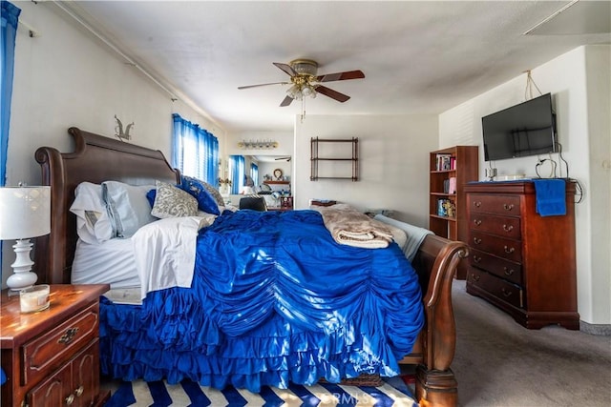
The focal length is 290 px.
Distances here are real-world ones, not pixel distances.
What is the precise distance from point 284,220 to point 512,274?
2192 millimetres

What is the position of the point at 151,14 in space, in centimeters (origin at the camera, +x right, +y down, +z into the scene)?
(-112, -137, 214)

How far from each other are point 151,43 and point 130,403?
269 centimetres

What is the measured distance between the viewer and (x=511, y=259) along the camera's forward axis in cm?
277

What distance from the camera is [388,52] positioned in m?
2.73

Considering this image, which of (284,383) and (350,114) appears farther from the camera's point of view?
(350,114)

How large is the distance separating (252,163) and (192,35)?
5.79m

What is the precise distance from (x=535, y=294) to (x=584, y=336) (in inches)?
17.9

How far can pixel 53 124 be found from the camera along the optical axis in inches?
79.7

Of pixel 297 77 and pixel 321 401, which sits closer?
pixel 321 401

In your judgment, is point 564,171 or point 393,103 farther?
point 393,103

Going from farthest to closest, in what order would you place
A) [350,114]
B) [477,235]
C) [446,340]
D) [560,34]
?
[350,114] > [477,235] > [560,34] > [446,340]

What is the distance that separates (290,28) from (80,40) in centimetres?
162

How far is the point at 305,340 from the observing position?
1.65 m

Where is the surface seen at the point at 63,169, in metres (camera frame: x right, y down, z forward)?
(-1.52, -0.22, 1.85)

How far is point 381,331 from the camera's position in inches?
62.5

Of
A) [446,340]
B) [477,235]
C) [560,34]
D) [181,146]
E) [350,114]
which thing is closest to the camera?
[446,340]

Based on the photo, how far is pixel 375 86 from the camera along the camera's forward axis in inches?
143

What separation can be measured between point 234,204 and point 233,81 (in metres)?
2.71

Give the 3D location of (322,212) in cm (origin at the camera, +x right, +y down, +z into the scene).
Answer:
(16, 8, 276)

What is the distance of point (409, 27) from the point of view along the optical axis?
2291 millimetres

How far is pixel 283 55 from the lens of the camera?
109 inches

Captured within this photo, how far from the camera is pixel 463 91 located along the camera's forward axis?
12.7 ft
